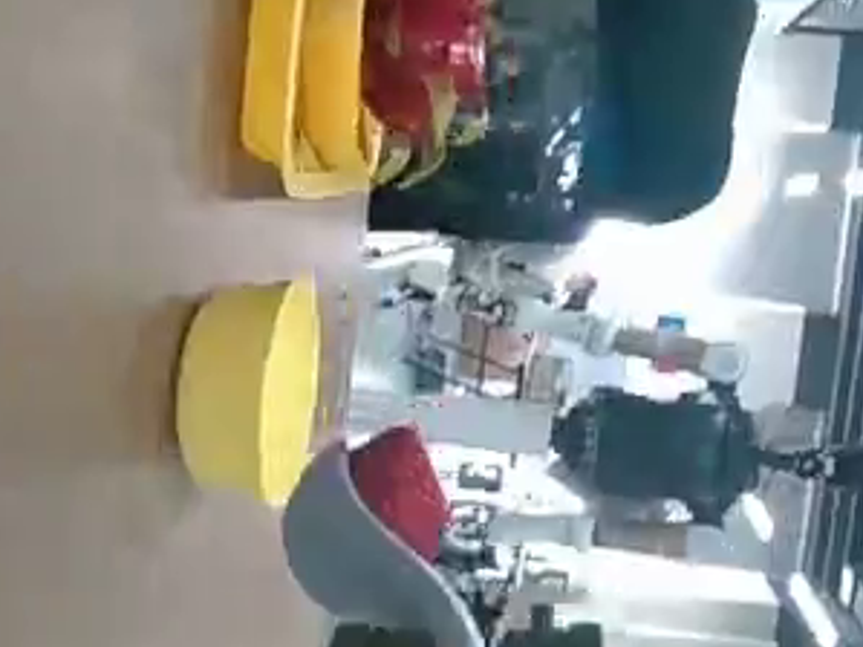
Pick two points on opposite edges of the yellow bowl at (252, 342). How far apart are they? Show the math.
Actual size ≈ 10.0 cm
Edge pixels: (248, 287), (248, 492)
Apparent size = 492 - 287 = 205 px
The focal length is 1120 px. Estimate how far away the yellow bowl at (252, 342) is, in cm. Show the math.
Distance = focal length · actual size / apparent size = 1120 · 10.0 / 205 = 54.6 cm
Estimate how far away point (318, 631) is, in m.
0.971
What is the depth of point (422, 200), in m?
1.625
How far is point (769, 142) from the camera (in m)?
6.820
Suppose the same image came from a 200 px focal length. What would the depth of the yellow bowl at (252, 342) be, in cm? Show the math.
Distance = focal length · actual size / apparent size = 200 · 10.0 / 205 = 9.8 cm
